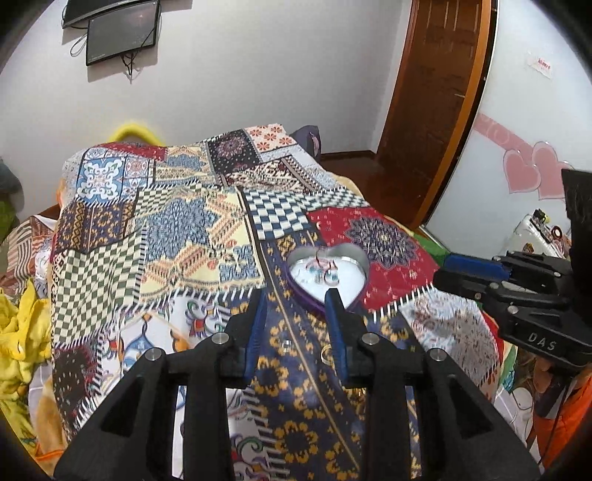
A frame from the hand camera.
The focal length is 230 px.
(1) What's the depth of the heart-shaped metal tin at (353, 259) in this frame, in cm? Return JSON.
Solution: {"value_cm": 27.7}
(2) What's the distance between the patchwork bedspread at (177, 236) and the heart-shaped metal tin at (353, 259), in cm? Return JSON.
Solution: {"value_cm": 23.9}
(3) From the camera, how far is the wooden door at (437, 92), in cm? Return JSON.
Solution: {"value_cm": 119.5}
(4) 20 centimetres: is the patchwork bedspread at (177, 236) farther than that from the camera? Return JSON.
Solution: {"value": true}
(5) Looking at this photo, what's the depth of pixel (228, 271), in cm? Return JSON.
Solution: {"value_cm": 27.4}
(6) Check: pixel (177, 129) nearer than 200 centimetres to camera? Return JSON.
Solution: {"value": true}
